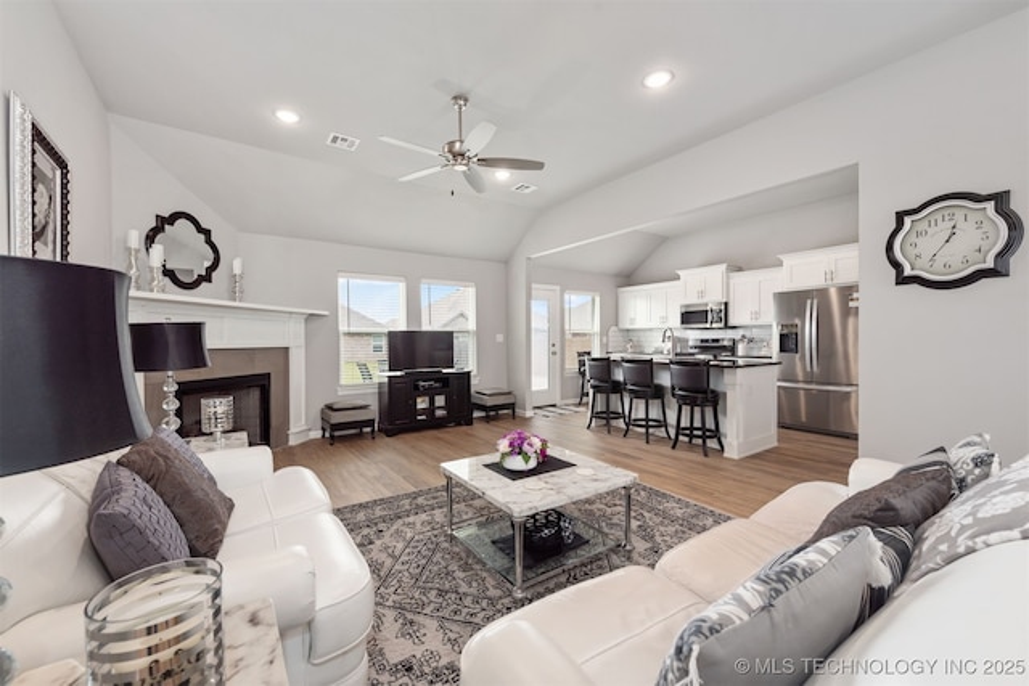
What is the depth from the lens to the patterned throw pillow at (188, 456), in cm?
179.5
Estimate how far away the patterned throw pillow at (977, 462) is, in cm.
120.8
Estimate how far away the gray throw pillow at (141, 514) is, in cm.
107.8
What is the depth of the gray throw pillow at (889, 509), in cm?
105.4
